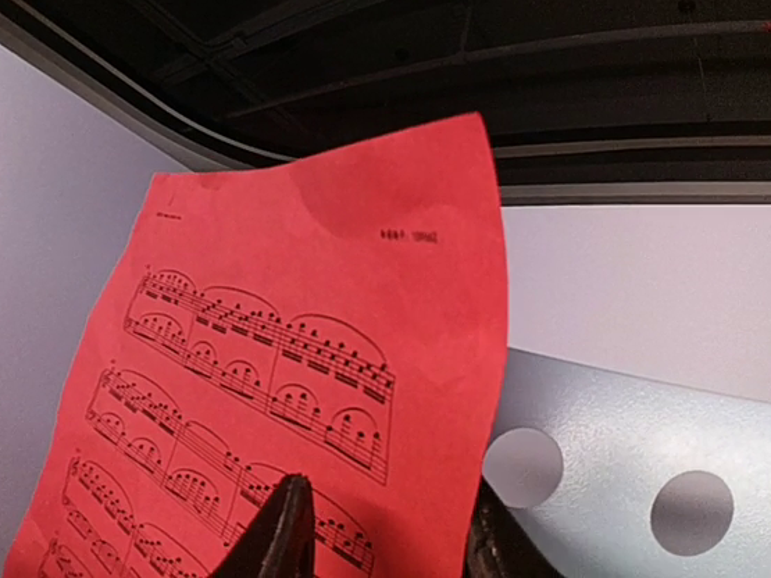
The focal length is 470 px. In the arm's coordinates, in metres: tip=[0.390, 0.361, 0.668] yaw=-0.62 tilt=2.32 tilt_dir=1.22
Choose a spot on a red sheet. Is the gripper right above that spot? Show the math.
Red sheet: pixel (299, 317)
Going straight down, the gripper lands at: (382, 493)
Offset right in the image ≈ -0.035 m
Offset up in the image ≈ 0.027 m
Image right, in the arm's axes = (cos(yaw), sin(yaw)) = (cos(-0.62), sin(-0.62)) = (0.814, -0.581)
Image up, in the arm's axes = (-sin(yaw), cos(yaw)) = (0.581, 0.814)
Move = offset right * image right + offset up * image up = -0.035 * (0.814, -0.581) + 0.027 * (0.581, 0.814) = (-0.013, 0.042) m
Target = tip + move = (0.390, 0.361) + (-0.013, 0.042) = (0.377, 0.403) m
Length of the move = sqrt((-0.013)^2 + 0.042^2) = 0.044 m
Lined up (within 0.02 m)? 0.044 >= 0.02, so no
